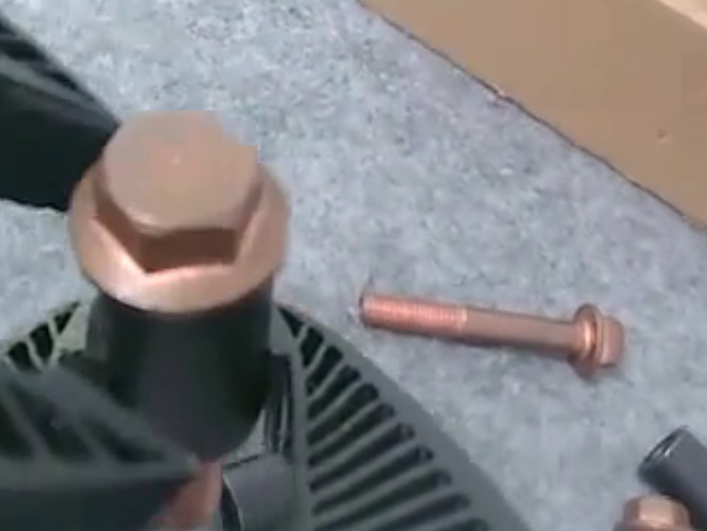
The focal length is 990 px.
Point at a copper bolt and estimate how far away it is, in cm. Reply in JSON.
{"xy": [586, 342], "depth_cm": 28.6}
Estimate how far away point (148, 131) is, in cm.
10.0
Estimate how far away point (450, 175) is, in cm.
33.0
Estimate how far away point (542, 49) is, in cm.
33.3
